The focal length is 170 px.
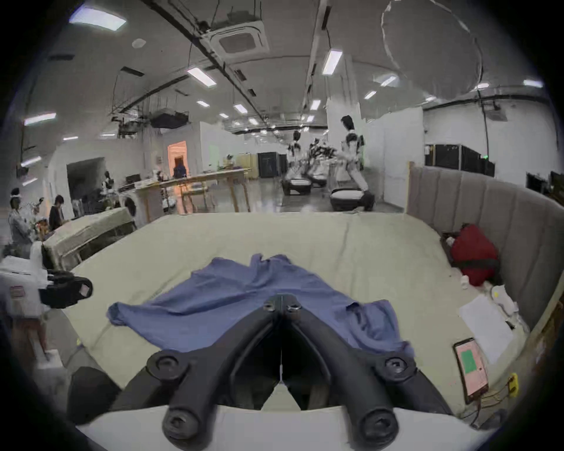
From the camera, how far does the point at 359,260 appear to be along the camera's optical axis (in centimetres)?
52.9

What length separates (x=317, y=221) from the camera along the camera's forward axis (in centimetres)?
91.8

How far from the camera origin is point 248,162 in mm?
7753

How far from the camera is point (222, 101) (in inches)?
239.98

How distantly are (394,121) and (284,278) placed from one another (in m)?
3.200

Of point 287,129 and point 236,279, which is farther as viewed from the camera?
point 287,129

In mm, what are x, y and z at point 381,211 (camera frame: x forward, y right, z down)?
(2397, 1615, -228)

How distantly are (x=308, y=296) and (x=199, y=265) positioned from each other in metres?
0.401

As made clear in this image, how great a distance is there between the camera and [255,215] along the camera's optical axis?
1.093m

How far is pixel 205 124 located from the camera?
5.995 metres

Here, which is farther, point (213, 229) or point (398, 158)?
point (398, 158)

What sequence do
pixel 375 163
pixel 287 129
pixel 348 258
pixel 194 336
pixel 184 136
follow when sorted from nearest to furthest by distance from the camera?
pixel 194 336, pixel 348 258, pixel 375 163, pixel 184 136, pixel 287 129

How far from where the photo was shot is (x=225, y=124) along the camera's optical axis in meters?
7.194

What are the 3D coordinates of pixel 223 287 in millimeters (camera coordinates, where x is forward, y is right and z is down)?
(421, -160, 169)

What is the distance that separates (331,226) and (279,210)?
2038 mm

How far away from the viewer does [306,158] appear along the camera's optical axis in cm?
358.8

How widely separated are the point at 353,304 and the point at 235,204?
1.862 m

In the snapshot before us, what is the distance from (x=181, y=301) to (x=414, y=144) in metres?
3.066

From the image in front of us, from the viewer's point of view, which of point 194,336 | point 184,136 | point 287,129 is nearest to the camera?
point 194,336

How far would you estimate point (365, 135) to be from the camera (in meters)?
3.129

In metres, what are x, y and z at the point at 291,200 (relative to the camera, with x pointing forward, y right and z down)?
(3.524, 0.200, -0.544)

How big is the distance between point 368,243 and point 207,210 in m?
3.184

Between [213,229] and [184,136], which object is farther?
[184,136]
